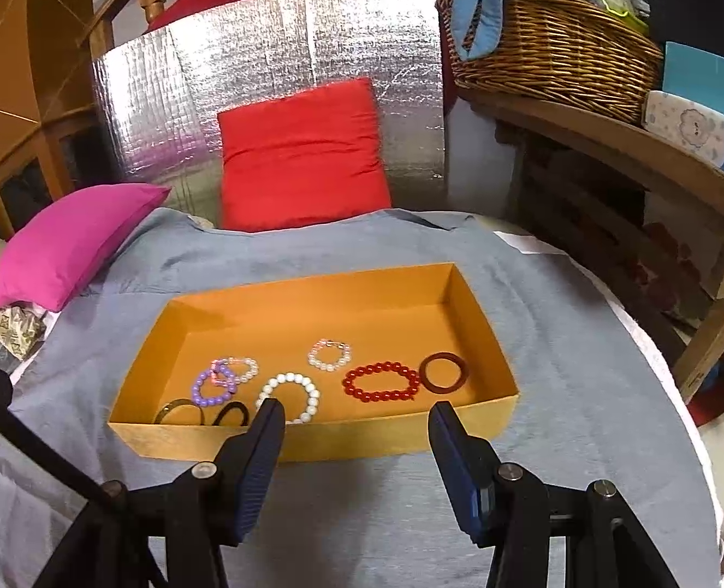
Operator: Depth to the spot at [355, 531], please. Give it in cm. No need to be exact.
Robot: Somewhere near 21 centimetres.
Operator: What is the distance between the camera and the spot at [563, 508], in cm? No need to be exact.
Robot: That's 6 centimetres.
Operator: What distance is the spot at [587, 309] from the camera at, in cm? No need to be exact.
Robot: Its depth is about 39 centimetres.
Operator: Range to the spot at [261, 332], in cm? No need to be exact.
Robot: It's about 41 centimetres away.
Operator: the camera and the spot at [304, 343] less than 20 centimetres apart? Write 1 for yes and 0 for no.
Robot: 0
